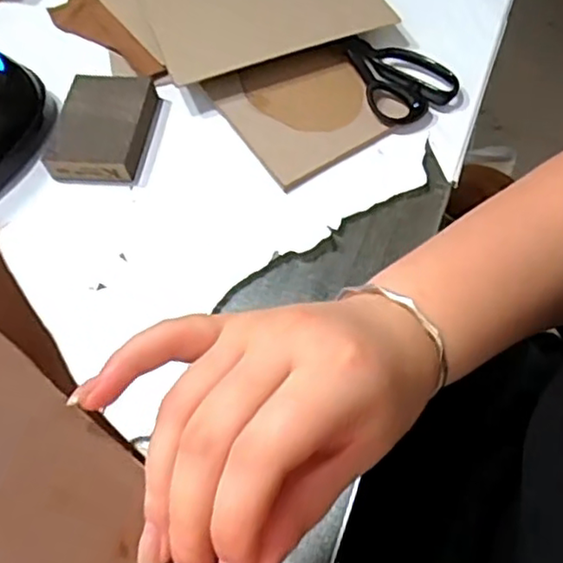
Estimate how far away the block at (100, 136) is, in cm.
55.7
